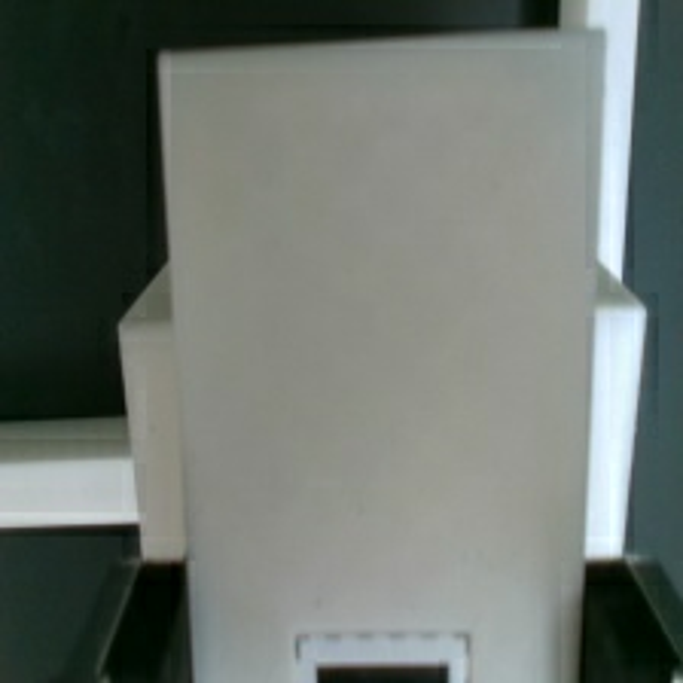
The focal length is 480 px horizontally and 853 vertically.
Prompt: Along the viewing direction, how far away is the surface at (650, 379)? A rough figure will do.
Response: 0.25 m

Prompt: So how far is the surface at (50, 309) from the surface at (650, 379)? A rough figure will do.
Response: 0.31 m

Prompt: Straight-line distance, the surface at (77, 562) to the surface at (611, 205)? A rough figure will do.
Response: 0.29 m

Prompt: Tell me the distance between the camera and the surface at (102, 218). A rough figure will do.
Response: 0.24 m

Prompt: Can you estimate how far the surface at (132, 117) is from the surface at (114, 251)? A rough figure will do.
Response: 0.04 m

